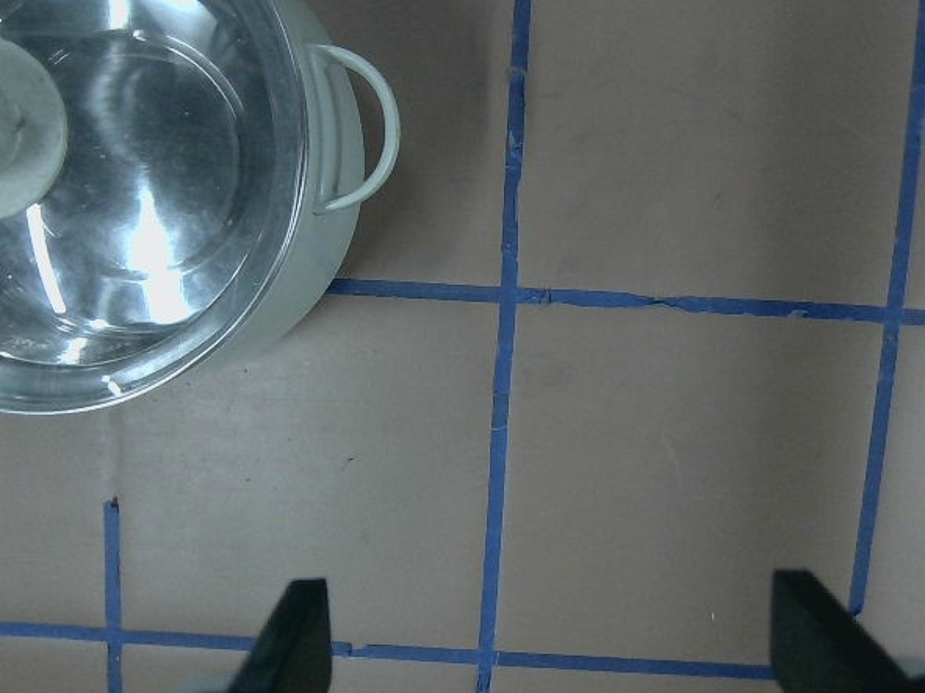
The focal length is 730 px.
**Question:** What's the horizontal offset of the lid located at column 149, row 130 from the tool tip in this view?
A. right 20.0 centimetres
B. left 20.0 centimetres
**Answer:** B

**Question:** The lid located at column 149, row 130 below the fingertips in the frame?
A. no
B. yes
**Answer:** A

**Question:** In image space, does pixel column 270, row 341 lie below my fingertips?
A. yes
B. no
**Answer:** B

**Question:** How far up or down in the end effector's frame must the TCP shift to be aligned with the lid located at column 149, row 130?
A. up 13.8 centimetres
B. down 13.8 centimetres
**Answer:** A

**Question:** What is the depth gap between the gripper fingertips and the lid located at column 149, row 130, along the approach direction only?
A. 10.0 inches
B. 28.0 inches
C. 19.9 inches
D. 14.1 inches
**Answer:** A

